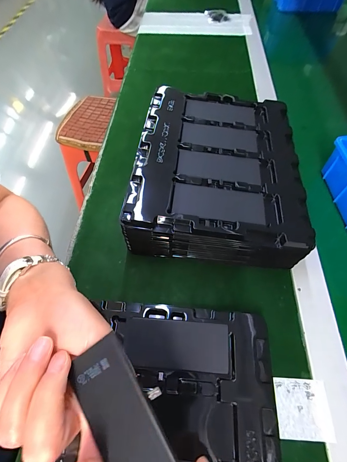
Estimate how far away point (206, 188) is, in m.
0.332
